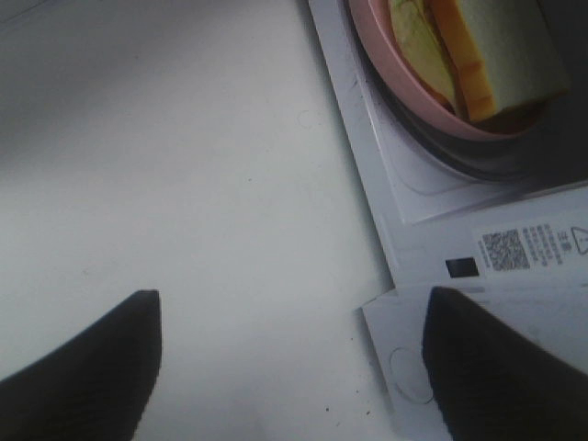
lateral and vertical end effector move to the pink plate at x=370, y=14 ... Right 5.3 centimetres; up 8.0 centimetres
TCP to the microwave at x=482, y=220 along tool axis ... 11.6 centimetres
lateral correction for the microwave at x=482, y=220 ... Right
